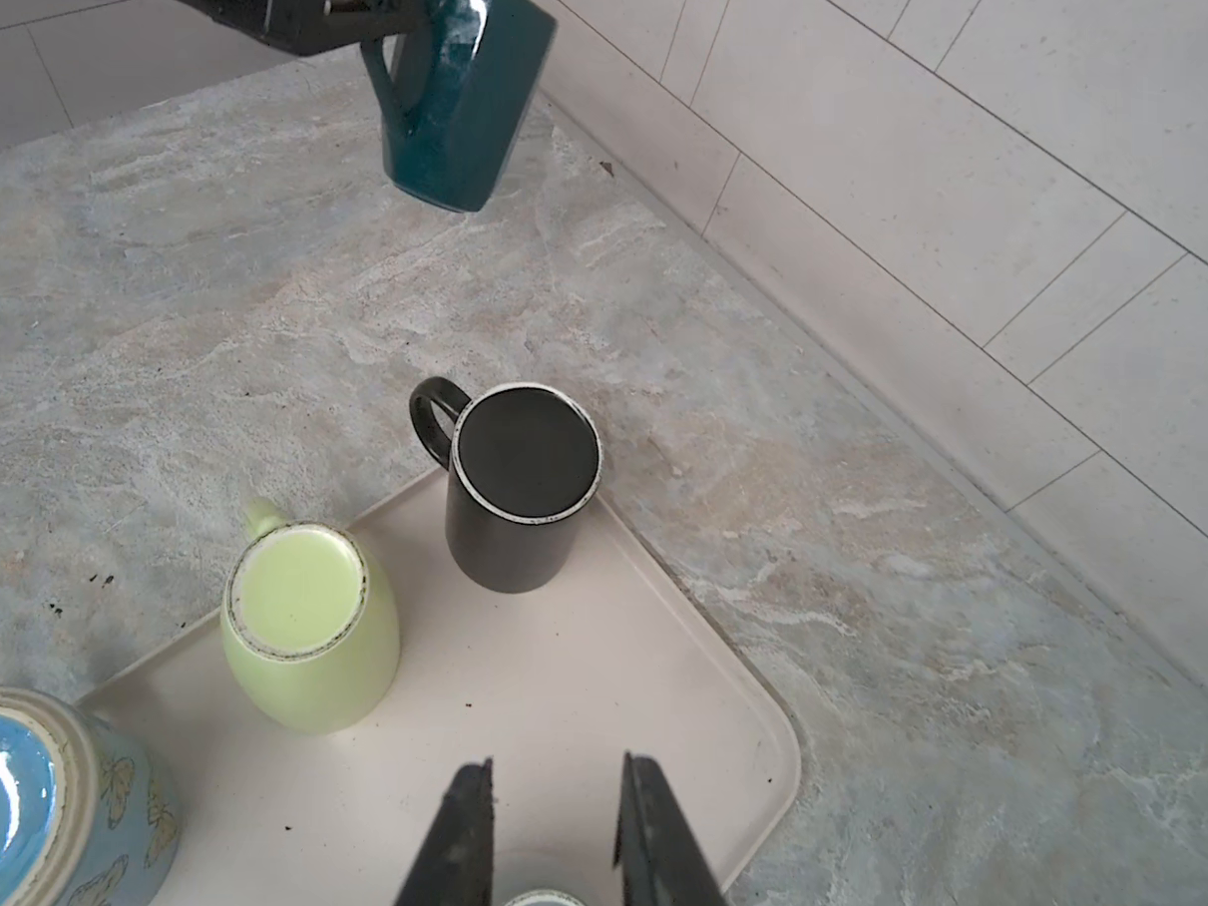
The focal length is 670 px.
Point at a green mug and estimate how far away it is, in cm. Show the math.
Position in the image: (313, 648)
Opposite edges: (287, 726), (335, 531)
Size in pixels = sqrt((335 - 287)^2 + (726 - 531)^2) = 201 px
Real size ≈ 9.1 cm
Depth = focal length * real size / size in pixels = 670 * 9.1 / 201 = 30.3 cm
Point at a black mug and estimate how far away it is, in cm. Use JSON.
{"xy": [520, 448], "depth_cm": 34.9}
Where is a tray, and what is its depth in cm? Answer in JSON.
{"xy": [546, 680], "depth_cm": 38.5}
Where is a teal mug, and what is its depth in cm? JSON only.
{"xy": [460, 82], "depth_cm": 35.3}
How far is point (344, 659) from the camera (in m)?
0.29
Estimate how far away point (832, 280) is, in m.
0.56
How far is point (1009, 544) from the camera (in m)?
0.49
